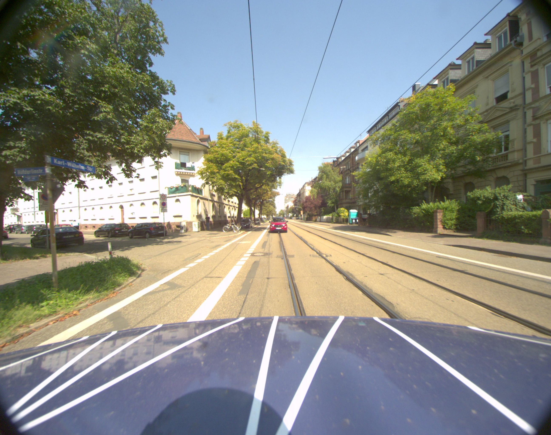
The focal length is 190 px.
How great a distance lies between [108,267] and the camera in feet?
19.2

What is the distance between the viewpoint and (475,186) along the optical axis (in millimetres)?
16763

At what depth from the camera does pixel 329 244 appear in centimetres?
1199

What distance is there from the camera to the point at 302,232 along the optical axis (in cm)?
2100

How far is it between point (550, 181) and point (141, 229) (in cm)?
2968

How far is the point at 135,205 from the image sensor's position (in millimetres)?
24361

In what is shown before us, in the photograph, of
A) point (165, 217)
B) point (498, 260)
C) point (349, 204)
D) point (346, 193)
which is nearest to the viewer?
point (498, 260)

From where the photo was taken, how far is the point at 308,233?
64.8 ft

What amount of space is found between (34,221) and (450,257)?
221 feet

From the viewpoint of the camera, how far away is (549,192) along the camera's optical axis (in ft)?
40.3

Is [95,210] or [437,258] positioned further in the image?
[95,210]

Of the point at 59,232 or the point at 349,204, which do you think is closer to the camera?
the point at 59,232

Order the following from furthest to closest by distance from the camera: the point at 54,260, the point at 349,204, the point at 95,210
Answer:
the point at 349,204
the point at 95,210
the point at 54,260

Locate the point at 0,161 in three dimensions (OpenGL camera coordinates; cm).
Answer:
(-1000, 209, -700)

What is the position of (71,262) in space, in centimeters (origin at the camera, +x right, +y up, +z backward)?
(-888, -186, -837)

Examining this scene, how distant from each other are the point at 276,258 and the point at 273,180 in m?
16.6

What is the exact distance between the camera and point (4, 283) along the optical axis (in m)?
5.54

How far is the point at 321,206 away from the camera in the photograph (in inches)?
2434

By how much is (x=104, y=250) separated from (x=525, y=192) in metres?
27.7

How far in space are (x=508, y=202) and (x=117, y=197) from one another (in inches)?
1469

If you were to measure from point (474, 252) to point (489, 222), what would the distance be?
3.79 m

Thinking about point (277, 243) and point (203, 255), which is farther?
point (277, 243)

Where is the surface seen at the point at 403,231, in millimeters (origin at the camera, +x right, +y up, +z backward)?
(11435, -1087, -17394)
